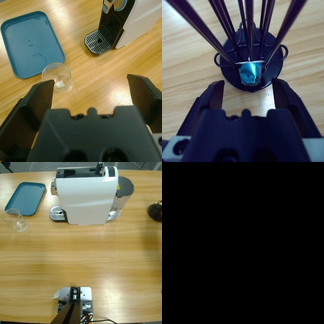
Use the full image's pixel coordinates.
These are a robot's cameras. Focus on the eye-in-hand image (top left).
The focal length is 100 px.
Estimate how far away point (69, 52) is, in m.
0.361
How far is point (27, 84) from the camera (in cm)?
32.3
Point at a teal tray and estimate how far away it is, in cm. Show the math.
Pixel: (29, 42)
Edge pixels: (7, 52), (56, 35)
Span in the image = √((56 − 7)² + (52 − 35)²) = 52 px
Physical span ≈ 17.4 cm
Distance from the camera = focal length × physical span / span in the image = 100 × 17.4 / 52 = 33.5 cm
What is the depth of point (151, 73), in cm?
37.4
